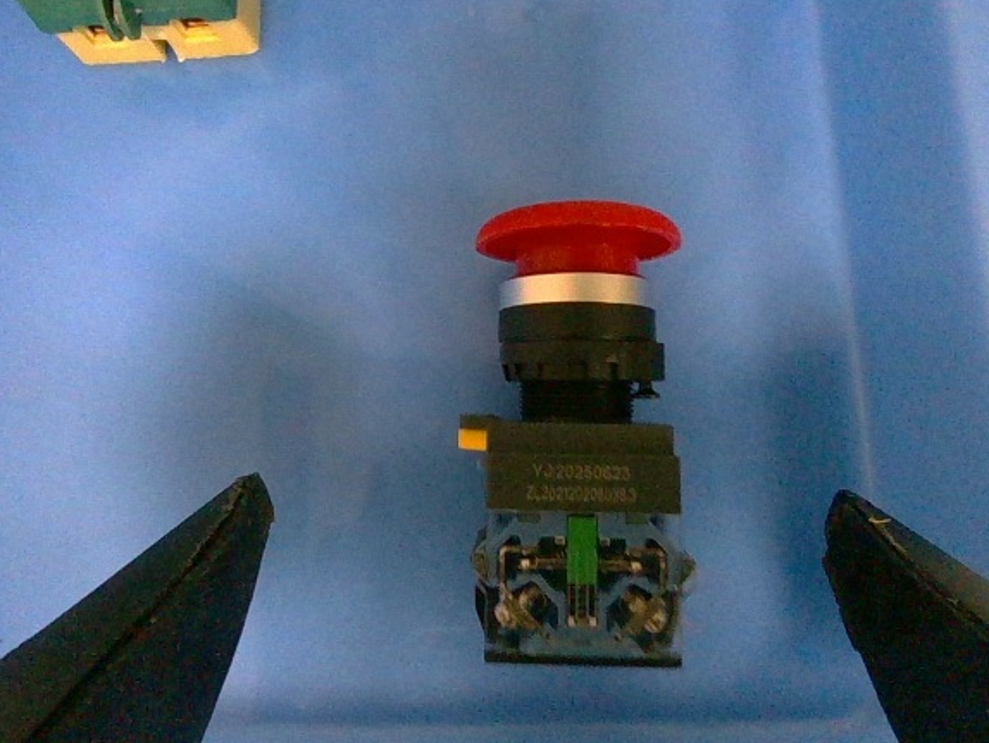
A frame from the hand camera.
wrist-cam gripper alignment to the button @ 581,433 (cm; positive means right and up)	+0.8, +0.2
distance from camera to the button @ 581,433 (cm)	10.9
